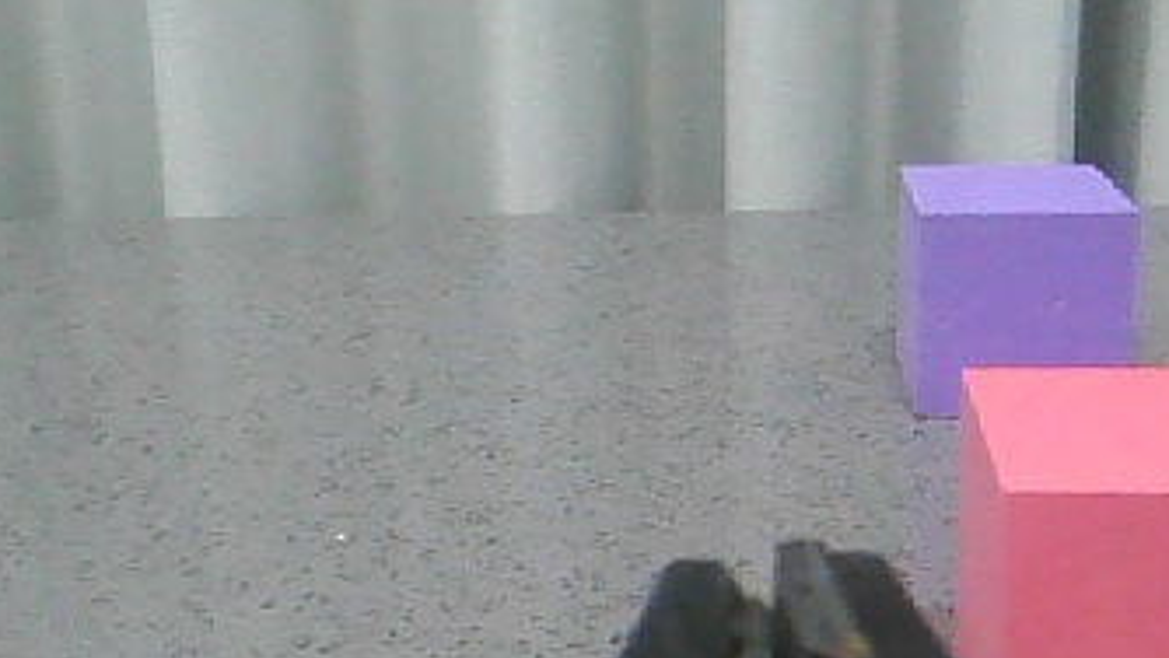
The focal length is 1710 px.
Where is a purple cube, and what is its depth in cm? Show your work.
Pixel: (1016, 250)
Endpoints: (901, 290), (1135, 290)
Size in the image = 1135 - 901 = 234 px
True size ≈ 6.5 cm
Depth = focal length · true size / size in the image = 1710 · 6.5 / 234 = 47.5 cm
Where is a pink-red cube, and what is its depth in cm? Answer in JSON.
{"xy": [1156, 516], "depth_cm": 28.6}
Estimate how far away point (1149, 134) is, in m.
0.73
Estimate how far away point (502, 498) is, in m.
0.43
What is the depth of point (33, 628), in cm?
37.0
